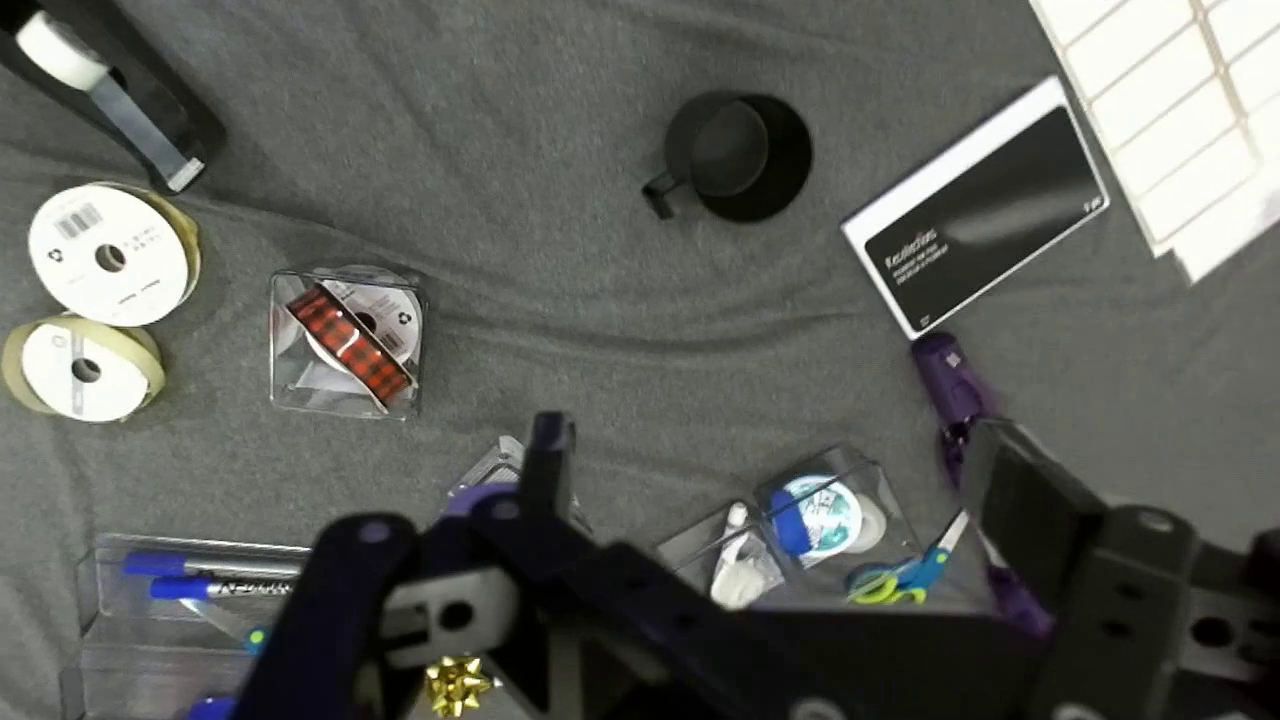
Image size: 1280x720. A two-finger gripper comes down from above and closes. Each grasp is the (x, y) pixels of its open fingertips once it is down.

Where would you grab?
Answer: [[648, 150], [724, 155]]

